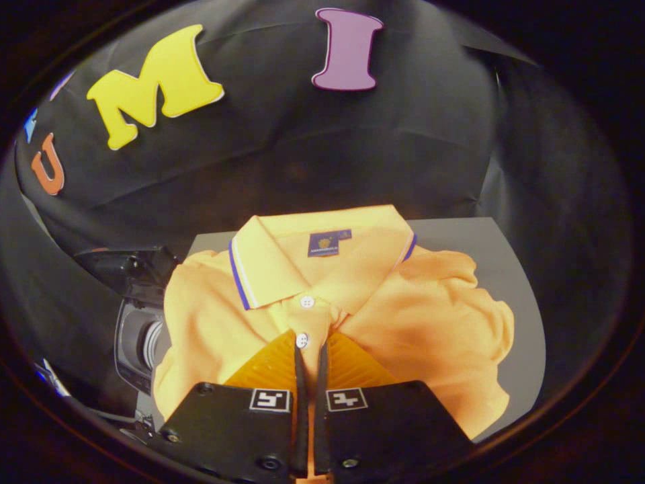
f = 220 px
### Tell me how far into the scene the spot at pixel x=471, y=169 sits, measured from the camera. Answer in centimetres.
50.4 centimetres.

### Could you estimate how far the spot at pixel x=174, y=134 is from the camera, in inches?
Its depth is about 13.9 inches.

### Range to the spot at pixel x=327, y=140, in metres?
It's roughly 0.464 metres from the lens.

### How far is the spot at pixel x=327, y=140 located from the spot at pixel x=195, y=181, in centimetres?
It's about 36.8 centimetres.

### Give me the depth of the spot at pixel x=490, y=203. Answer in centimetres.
Roughly 47.9 centimetres from the viewpoint.

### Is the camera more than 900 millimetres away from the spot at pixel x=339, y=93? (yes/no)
no

